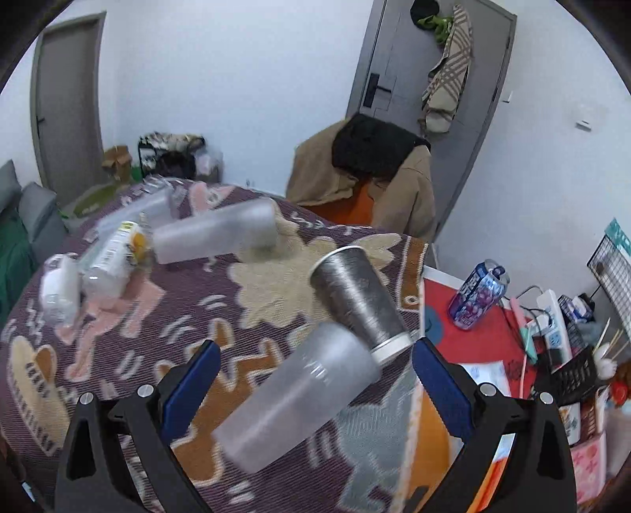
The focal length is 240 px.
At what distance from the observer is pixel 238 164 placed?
1.71m

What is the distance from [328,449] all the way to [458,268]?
4.559ft

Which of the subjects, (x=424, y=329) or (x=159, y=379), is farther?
(x=424, y=329)

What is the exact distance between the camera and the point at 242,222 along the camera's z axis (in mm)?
339

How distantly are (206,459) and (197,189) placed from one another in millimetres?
466

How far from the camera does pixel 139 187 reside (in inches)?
16.59

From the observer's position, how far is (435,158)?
133.2 cm

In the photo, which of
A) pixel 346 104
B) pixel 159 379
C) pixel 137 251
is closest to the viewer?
pixel 159 379

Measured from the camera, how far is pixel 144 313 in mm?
266

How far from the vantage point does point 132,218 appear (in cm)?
31.0

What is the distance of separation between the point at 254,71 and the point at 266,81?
0.13 meters

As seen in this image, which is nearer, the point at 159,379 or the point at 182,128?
the point at 159,379

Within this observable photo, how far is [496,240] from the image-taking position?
94.1cm

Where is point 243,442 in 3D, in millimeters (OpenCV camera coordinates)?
(-59, 141, 156)

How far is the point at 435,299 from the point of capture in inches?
15.49

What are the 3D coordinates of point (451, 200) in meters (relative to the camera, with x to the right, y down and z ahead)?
(0.976, -0.501, 1.492)

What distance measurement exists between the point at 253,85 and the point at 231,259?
1.56 metres
